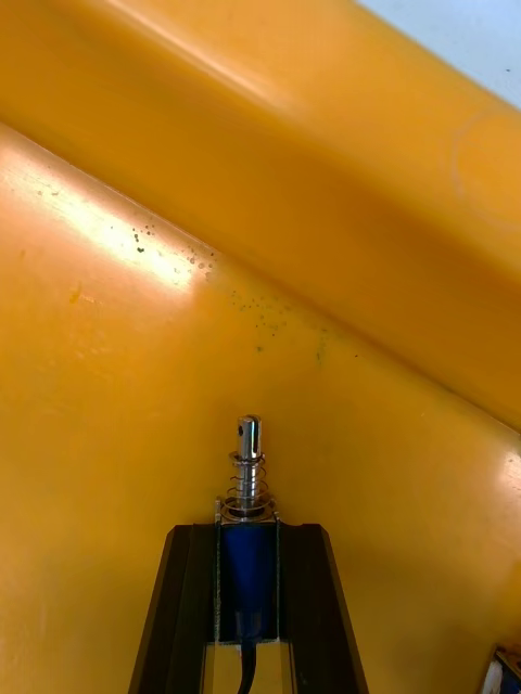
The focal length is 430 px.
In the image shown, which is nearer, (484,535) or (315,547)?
(315,547)

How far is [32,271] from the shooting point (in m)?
0.102

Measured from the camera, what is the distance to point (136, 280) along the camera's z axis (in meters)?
0.104

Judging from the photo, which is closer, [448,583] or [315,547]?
[315,547]

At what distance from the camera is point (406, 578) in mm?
112

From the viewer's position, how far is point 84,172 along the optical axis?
0.103m

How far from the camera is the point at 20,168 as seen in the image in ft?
0.333

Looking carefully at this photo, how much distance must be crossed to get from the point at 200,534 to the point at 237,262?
64mm

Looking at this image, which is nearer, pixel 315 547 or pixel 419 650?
pixel 315 547

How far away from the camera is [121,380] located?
0.343 ft

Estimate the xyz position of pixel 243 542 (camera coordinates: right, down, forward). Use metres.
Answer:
(-0.001, 0.045, 0.093)

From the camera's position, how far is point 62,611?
105mm

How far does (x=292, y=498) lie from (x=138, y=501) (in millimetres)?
39

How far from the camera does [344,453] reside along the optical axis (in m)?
0.110

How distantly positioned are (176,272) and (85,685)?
0.106 m

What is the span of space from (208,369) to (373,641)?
8.5 cm

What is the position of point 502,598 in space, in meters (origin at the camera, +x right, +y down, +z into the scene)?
(0.068, 0.071, 0.114)

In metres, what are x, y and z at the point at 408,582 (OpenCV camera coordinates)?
(0.042, 0.065, 0.112)

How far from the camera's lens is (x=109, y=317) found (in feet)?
0.341

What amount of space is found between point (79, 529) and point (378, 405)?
0.267 ft

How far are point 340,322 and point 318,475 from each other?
4.0 cm
